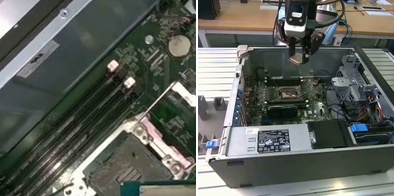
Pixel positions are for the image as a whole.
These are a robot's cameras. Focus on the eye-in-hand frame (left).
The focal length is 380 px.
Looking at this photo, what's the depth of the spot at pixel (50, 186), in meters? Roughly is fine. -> 0.34 meters
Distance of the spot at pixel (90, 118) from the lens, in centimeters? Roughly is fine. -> 34 centimeters
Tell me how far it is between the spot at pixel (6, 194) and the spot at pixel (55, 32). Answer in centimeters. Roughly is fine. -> 19 centimeters
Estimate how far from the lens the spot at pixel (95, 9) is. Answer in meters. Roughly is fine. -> 0.22 meters
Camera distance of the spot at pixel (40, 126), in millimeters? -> 348 millimeters
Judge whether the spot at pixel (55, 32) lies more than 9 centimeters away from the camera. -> Yes
